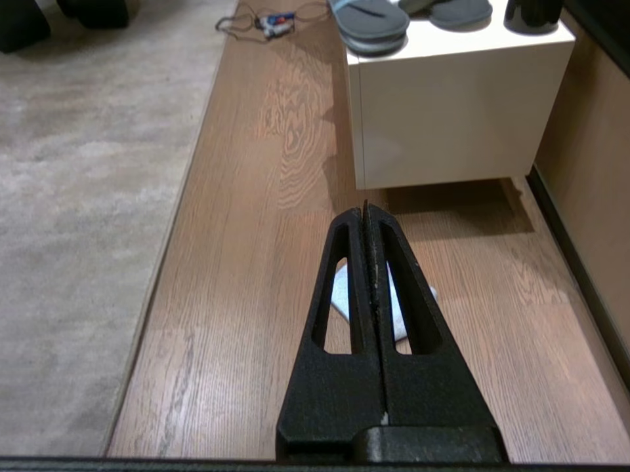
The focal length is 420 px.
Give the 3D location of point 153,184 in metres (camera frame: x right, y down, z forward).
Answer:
(-0.457, -0.147, 1.190)

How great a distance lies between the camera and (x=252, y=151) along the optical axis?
4.085ft

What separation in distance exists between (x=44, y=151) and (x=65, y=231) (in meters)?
0.414

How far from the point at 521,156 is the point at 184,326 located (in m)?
0.802

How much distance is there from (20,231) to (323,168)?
2.701ft

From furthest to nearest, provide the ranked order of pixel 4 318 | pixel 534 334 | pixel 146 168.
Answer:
1. pixel 146 168
2. pixel 4 318
3. pixel 534 334

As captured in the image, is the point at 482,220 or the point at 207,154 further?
the point at 207,154

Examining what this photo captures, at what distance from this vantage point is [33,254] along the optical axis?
1.069 metres

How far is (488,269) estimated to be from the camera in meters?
0.894

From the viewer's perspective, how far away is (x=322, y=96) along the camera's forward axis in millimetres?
1391

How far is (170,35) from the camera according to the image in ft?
5.917

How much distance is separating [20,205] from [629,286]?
146.4 centimetres

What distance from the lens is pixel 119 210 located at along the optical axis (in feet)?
3.729

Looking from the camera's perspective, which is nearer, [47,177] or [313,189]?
[313,189]

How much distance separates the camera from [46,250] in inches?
42.12

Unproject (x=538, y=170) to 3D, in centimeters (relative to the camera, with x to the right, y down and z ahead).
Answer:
(53.4, -15.8, 98.9)

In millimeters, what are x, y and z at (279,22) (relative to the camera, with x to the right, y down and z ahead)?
(-154, -901, 1763)

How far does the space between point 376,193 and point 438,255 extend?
25.1 cm

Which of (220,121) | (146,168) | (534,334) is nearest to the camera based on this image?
(534,334)

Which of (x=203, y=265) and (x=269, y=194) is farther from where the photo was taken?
(x=269, y=194)

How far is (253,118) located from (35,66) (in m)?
1.093

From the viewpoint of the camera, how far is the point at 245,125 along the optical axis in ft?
4.372

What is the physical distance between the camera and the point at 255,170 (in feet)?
3.893
